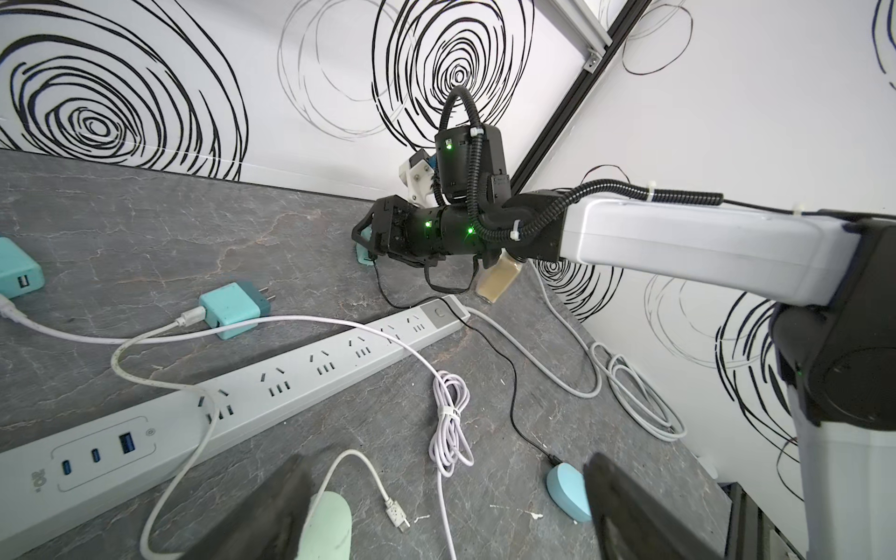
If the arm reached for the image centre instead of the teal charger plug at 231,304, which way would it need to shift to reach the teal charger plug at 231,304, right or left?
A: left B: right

A

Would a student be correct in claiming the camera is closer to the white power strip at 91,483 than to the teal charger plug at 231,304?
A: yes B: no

A

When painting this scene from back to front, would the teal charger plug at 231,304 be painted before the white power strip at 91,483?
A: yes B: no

A

